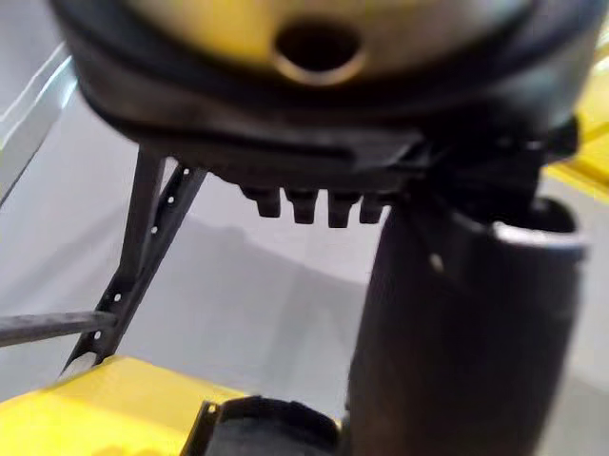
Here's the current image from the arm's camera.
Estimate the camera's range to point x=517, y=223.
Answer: Somewhere near 4.6 cm.
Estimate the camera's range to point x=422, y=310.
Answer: Somewhere near 4.7 cm.
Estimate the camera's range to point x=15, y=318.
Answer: Somewhere near 27.1 cm.
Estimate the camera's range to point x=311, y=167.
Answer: Somewhere near 4.9 cm.
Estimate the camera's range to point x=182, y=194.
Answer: Somewhere near 51.0 cm.
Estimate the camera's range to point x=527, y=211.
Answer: Somewhere near 4.6 cm.
